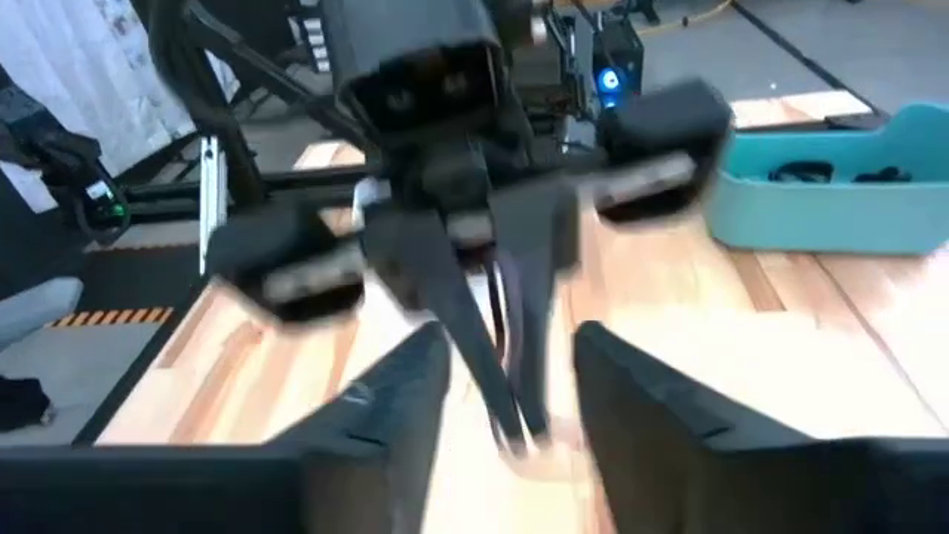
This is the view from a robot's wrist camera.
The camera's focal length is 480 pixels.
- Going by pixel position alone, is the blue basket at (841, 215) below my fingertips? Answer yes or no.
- No
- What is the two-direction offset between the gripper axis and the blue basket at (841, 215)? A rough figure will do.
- 279 millimeters to the right, 42 millimeters down
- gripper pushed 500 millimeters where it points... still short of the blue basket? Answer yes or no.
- No
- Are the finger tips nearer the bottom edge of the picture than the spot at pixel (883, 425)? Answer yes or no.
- No
